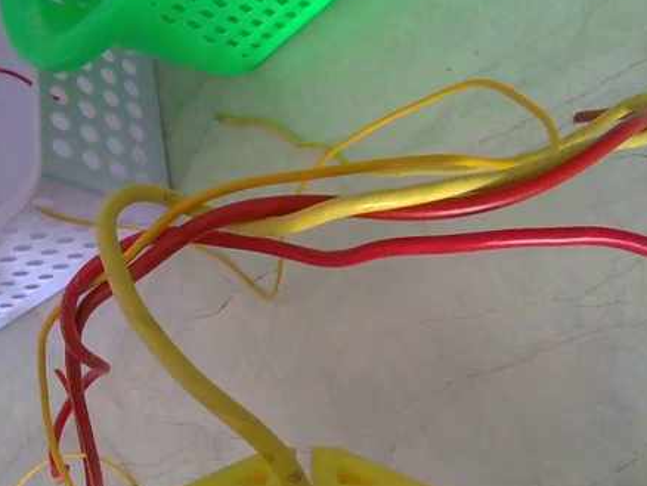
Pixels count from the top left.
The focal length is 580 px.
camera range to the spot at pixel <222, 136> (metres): 0.295
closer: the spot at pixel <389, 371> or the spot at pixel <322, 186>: spot at pixel <389, 371>
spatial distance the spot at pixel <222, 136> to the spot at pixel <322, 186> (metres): 0.074
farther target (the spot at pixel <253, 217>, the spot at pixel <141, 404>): spot at pixel <141, 404>
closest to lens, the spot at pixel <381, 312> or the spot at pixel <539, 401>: spot at pixel <539, 401>
